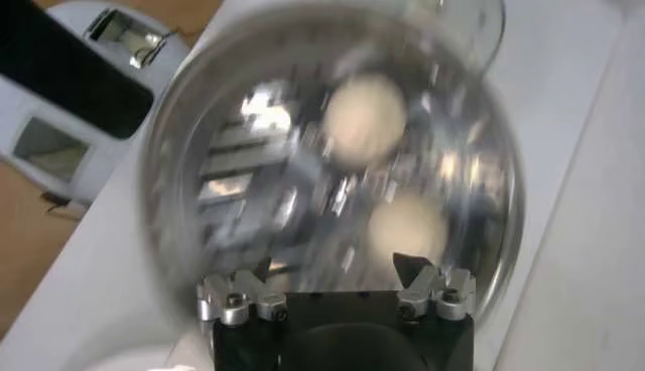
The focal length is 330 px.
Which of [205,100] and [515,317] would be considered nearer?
[205,100]

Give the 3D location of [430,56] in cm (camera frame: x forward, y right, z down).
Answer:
(28.6, 9.2, -11.6)

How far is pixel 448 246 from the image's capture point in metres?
0.311

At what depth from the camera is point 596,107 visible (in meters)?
0.566

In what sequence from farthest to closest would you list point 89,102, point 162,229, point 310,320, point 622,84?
point 89,102, point 622,84, point 162,229, point 310,320

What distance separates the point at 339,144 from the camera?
1.072 feet

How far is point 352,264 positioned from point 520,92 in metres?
0.446

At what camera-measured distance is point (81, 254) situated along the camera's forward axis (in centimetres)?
41.8

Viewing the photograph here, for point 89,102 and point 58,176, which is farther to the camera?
point 58,176

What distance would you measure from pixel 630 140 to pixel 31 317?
0.933 metres

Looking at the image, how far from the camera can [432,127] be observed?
335 millimetres

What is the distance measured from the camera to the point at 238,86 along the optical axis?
1.025 feet

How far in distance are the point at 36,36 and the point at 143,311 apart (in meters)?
0.634

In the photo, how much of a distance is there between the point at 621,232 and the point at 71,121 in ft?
4.216

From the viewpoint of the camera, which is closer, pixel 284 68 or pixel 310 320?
pixel 310 320

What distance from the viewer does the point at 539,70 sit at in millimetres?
558

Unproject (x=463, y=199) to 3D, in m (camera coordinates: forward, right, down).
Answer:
(0.320, 0.134, 0.007)

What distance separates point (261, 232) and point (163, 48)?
3.130 feet

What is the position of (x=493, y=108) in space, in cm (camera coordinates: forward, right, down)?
(27.4, 14.0, -6.9)

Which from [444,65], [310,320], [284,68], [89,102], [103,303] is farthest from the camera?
[89,102]

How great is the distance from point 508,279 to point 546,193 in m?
0.355

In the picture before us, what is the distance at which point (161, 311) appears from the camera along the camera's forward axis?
42.4 cm

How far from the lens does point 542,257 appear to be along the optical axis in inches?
20.27
